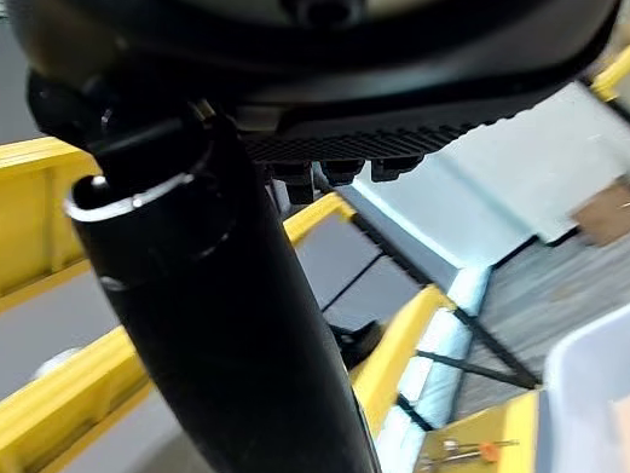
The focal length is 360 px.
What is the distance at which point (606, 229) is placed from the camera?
4.967ft

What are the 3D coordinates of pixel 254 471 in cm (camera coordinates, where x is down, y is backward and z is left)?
(4.7, -7.2, 1.2)

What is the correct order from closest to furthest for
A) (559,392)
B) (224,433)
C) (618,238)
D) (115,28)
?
1. (115,28)
2. (224,433)
3. (559,392)
4. (618,238)

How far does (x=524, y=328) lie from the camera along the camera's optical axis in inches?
61.80

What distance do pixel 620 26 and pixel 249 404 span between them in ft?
6.48

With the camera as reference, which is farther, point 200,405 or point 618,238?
point 618,238

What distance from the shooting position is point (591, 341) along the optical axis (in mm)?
500

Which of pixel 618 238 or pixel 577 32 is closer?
pixel 577 32

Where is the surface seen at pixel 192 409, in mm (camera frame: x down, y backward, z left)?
(32, -65, 22)

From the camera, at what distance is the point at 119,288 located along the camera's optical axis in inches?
2.25

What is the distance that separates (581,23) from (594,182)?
6.685 feet

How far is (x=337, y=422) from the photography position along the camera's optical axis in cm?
7.7

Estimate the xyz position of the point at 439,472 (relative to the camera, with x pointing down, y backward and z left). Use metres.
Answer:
(0.631, -0.972, -0.332)

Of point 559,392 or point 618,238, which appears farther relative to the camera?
point 618,238

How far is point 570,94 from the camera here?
162.9 cm

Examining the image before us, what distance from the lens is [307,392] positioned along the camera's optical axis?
7.0cm

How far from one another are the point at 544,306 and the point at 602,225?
0.39m

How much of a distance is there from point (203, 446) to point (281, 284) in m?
0.04

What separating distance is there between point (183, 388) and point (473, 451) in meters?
1.10

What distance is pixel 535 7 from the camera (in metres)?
0.05

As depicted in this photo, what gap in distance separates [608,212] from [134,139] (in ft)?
6.12

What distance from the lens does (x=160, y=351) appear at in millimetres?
61

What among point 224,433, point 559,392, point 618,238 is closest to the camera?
point 224,433
